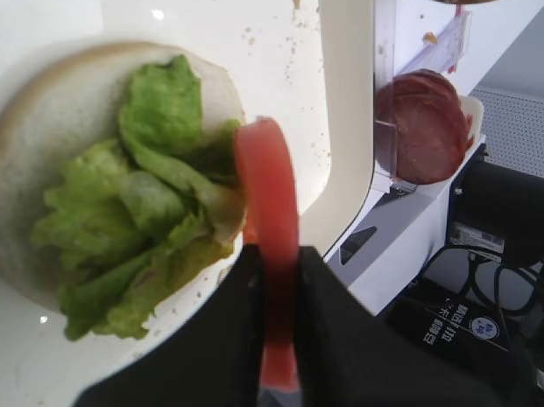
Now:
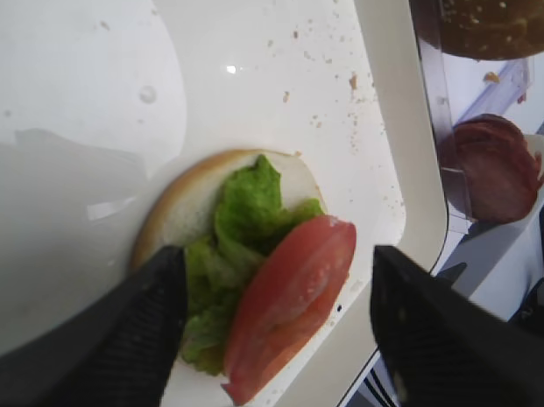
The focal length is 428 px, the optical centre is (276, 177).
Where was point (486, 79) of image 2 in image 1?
[426, 38]
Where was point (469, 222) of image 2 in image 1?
[391, 181]
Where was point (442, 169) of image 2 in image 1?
[375, 121]
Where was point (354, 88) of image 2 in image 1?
[297, 8]
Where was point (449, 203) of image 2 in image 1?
[376, 159]
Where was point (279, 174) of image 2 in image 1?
[200, 80]
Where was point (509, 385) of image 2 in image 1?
on the gripper
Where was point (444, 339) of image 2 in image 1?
on the gripper
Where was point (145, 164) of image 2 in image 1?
[7, 32]
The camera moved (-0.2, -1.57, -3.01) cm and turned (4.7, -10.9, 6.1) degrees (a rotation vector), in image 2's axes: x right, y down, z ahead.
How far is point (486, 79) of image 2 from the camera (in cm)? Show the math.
Match in image 1: (426, 38)
Lens distortion: small
With the camera's turn undone = (426, 38) rotated by (-4.7, 10.9, -6.1) degrees = (504, 45)
Disparity in y = 45 - 79 = -34 px
Pixels from centre = 45 - 177 = -132 px
Depth = (focal length × move down - pixels from centre × move ahead) / disparity = (428 × (-1.57) - (-132) × (-3.01)) / (-34) = (-671.96 - 397.32) / (-34) = -1069.28 / (-34) = 31.4 cm
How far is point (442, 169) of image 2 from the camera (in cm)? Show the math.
Match in image 1: (375, 121)
Lens distortion: small
With the camera's turn undone = (375, 121) rotated by (-4.7, 10.9, -6.1) degrees = (459, 139)
Disparity in y = 139 - 169 = -30 px
Pixels from centre = 139 - 177 = -38 px
Depth = (focal length × move down - pixels from centre × move ahead) / disparity = (428 × (-1.57) - (-38) × (-3.01)) / (-30) = (-671.96 - 114.38) / (-30) = -786.34 / (-30) = 26.2 cm
